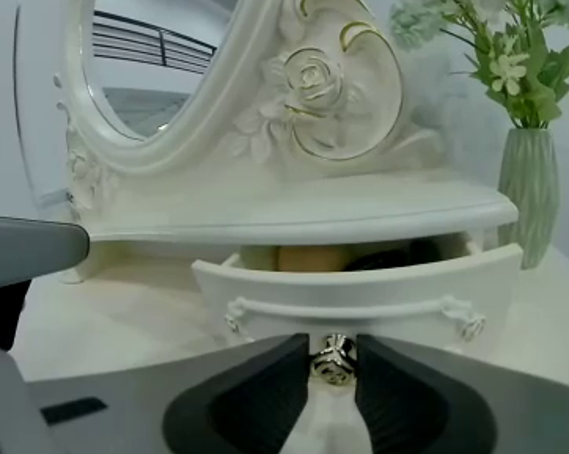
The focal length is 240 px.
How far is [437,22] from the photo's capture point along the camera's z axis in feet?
0.31

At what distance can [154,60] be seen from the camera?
3.34m

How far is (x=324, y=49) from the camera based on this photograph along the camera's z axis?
0.625ft

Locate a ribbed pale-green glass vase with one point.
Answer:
(527, 195)

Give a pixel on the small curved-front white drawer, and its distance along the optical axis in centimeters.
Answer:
(359, 286), 9.6 centimeters

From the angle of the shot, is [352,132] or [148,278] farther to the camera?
[148,278]

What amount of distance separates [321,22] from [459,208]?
0.22 metres

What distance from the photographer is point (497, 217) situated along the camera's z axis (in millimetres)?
83

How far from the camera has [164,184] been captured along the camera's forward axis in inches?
13.28

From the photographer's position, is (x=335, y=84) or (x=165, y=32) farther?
(x=165, y=32)

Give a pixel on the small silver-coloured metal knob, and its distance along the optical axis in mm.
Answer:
[330,362], 97 mm

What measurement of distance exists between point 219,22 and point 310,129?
17.451 feet

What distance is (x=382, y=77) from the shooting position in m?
0.18

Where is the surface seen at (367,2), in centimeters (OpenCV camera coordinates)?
(6.9, -21.5, 16.2)

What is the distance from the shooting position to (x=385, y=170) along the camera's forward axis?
209 mm

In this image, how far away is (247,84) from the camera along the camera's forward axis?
23.2 centimetres

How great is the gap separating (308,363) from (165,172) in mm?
317

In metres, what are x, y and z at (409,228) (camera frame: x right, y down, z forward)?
(0.054, 0.001, 0.093)

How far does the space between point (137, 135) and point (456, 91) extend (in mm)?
469
